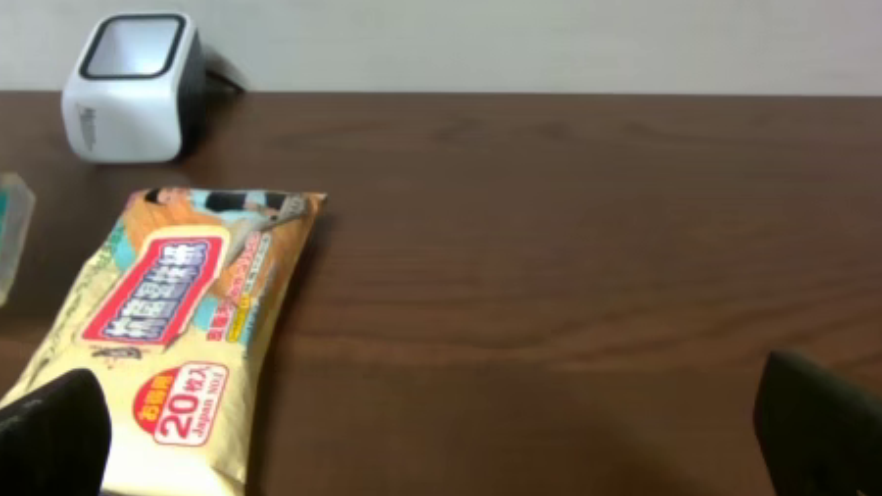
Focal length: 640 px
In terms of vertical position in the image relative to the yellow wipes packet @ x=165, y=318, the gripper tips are further down.
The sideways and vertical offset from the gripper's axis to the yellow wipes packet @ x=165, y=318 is 11.8 centimeters left and 10.4 centimeters down.
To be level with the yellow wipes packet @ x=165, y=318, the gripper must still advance 16.8 centimeters.
